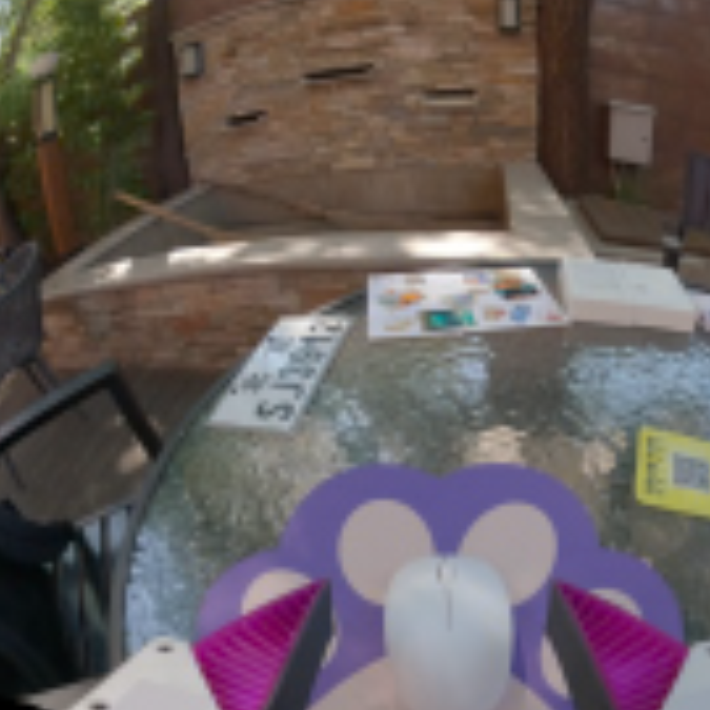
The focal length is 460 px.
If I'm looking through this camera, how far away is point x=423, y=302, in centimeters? about 51.6 cm
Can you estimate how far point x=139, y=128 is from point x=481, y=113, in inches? about 94.4 in
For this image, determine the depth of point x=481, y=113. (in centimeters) about 265.9 cm
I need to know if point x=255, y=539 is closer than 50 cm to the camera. yep
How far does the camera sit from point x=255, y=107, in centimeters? about 297.2 cm
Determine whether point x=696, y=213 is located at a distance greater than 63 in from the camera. nope
